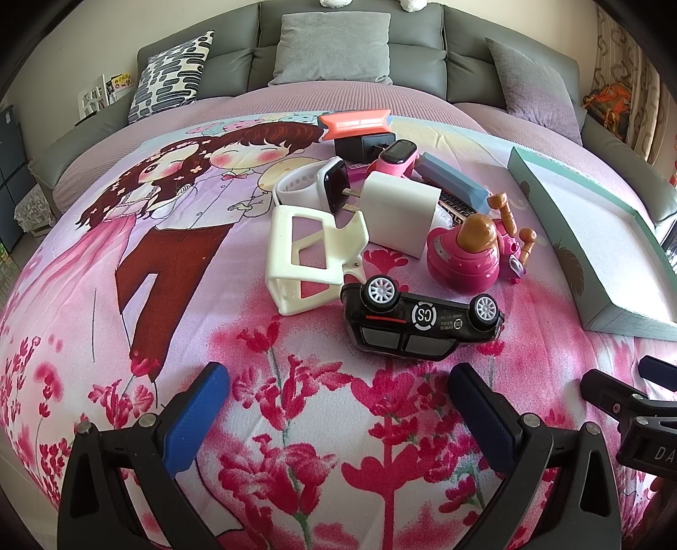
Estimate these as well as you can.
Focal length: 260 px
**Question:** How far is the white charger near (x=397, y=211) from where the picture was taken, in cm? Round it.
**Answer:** 13 cm

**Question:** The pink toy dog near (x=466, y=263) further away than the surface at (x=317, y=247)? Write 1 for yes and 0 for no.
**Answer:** 0

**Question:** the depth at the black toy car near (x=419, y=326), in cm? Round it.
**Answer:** 9 cm

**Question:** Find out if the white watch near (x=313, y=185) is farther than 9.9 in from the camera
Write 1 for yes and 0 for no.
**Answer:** 0

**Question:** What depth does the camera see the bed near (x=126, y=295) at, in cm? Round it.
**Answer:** 13 cm

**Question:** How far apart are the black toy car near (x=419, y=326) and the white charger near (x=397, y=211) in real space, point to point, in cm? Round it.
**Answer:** 7 cm

